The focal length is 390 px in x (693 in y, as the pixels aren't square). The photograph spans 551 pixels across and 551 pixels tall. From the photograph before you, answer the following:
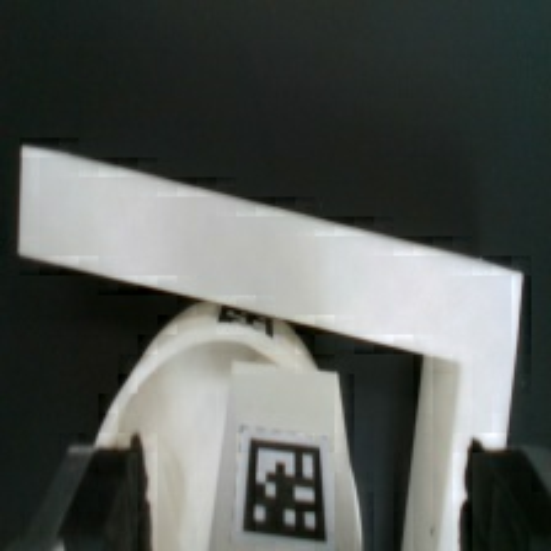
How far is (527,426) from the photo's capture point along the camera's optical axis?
0.562ft

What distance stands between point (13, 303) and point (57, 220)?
52 millimetres

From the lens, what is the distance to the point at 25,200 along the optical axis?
4.93 inches

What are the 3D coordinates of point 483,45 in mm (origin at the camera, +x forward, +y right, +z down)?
(160, 83, -52)

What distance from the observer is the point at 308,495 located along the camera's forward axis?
9.9 centimetres

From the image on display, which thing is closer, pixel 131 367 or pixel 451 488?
pixel 451 488

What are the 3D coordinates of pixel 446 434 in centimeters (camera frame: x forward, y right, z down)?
(14.3, 6.1, 3.4)

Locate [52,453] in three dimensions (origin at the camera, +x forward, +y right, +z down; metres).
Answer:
(0.163, -0.095, 0.043)

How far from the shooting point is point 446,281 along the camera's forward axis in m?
0.135

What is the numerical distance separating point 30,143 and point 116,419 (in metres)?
0.075

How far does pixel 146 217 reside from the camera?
0.127 meters

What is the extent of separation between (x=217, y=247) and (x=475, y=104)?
4.41 inches

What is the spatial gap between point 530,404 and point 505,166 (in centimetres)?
6.0

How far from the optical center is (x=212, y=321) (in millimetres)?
135

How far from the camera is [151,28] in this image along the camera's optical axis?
154mm

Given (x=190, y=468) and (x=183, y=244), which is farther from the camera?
(x=190, y=468)

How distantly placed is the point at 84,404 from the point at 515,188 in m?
0.187

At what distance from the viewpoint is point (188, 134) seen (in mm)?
157

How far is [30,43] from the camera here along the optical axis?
0.499 feet

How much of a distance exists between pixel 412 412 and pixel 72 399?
0.143 m

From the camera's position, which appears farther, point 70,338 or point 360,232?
point 70,338
